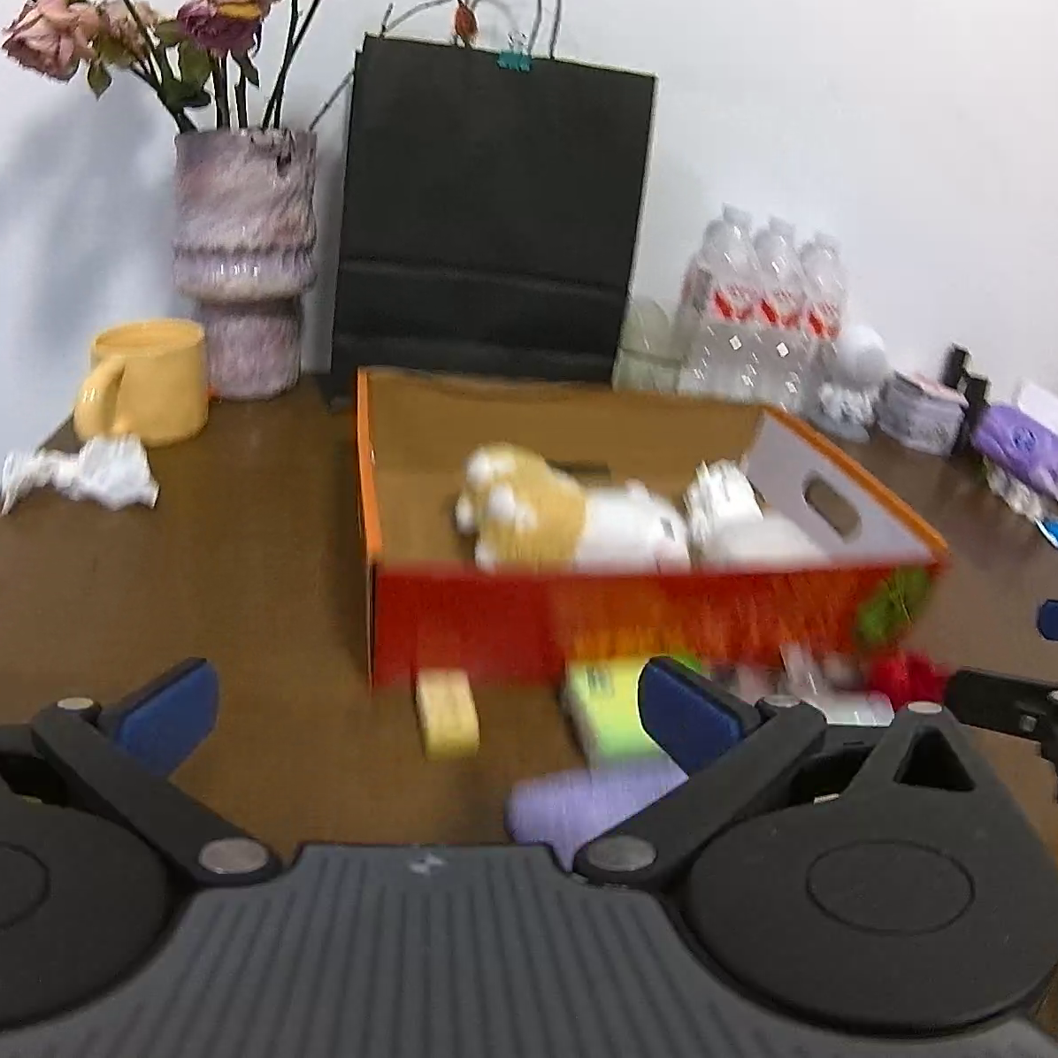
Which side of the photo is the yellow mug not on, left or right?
right

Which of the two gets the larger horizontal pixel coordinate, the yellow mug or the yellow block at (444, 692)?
the yellow block

